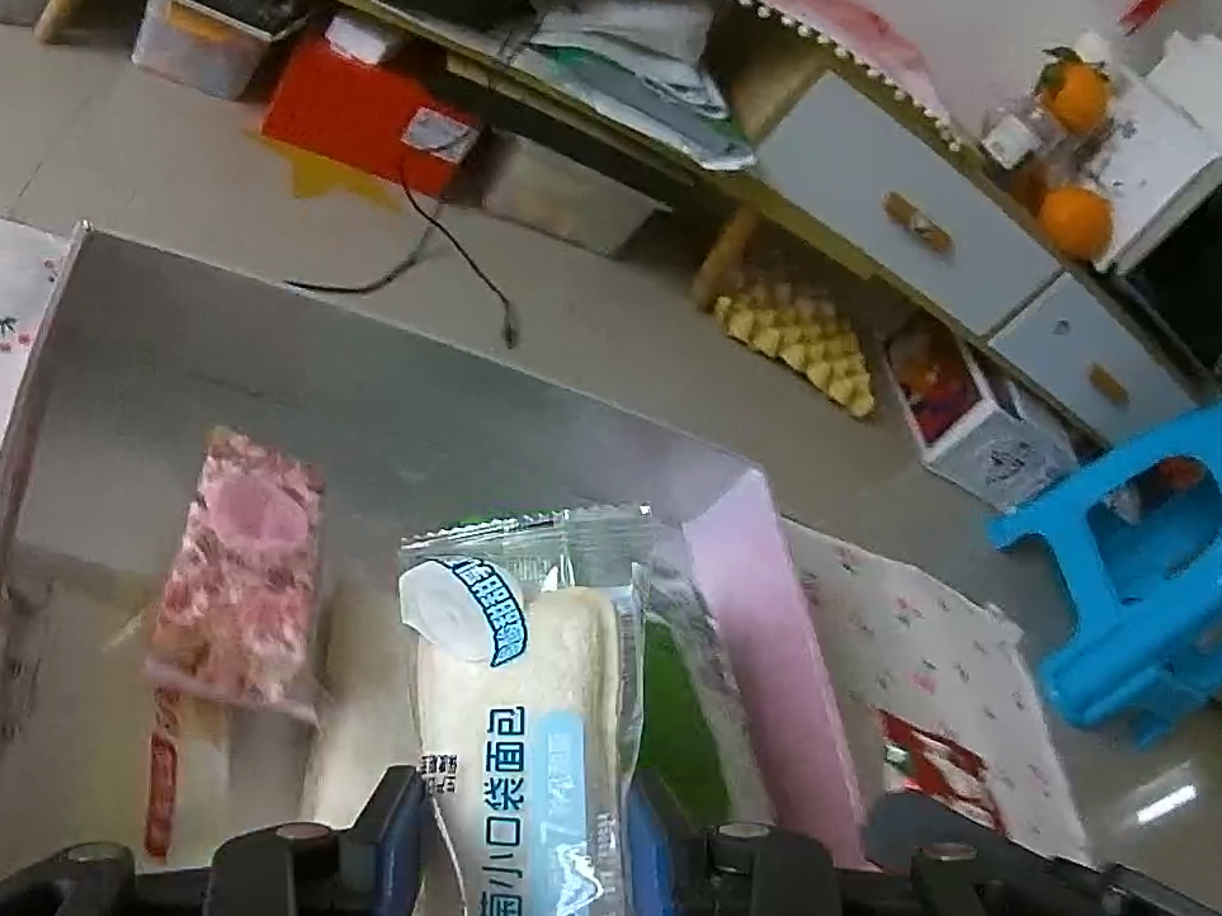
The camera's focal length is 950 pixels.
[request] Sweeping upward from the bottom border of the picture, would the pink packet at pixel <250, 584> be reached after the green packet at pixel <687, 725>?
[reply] yes
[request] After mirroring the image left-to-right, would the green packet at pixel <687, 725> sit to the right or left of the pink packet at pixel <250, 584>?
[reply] left
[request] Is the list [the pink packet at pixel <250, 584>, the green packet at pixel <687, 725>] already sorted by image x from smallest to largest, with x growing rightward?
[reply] yes
